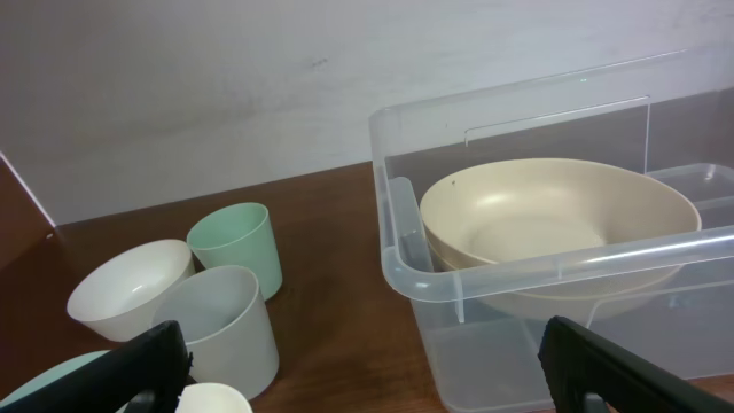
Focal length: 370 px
1. Straight-line distance, gripper fingertips to the green cup?
Options: 5.4 cm | 11.6 cm | 54.5 cm | 25.2 cm
25.2 cm
2. Straight-line distance, gripper fingertips to the white bowl at [116, 298]?
Options: 24.0 cm | 41.1 cm
41.1 cm
3. Straight-line distance, gripper fingertips to the container at [635, 115]?
Options: 20.0 cm | 42.8 cm
42.8 cm
